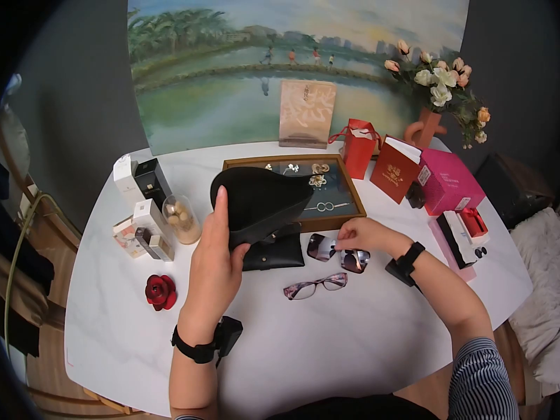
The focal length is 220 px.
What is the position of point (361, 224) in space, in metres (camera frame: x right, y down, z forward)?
(0.159, 0.027, 0.399)

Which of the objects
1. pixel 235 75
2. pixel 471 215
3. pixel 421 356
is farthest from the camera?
pixel 235 75

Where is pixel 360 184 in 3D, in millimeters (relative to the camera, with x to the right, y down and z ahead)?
(238, -79, 608)

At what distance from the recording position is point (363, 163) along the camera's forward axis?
58.1 centimetres

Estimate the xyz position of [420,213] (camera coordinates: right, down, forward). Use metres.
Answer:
(0.415, 0.006, 0.542)

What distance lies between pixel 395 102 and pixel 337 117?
0.754 ft

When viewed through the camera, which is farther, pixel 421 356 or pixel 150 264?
pixel 150 264

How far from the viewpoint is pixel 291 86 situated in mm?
575

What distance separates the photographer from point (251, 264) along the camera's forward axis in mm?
428

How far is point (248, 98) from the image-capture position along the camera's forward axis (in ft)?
2.05

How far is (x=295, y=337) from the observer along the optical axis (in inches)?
13.59

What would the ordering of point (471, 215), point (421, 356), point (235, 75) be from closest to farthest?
1. point (421, 356)
2. point (471, 215)
3. point (235, 75)

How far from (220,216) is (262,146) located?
20.71 inches

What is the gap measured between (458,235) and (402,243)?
270 mm

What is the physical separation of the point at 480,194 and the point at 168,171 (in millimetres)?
1045

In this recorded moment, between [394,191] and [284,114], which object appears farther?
[284,114]

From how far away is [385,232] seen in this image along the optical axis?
1.186 feet

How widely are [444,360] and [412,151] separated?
21.42 inches

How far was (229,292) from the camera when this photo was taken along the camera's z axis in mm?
239

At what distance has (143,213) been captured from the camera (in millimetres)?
383

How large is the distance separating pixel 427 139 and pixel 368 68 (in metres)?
0.32

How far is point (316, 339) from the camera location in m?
0.34

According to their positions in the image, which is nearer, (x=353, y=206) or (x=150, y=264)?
(x=150, y=264)
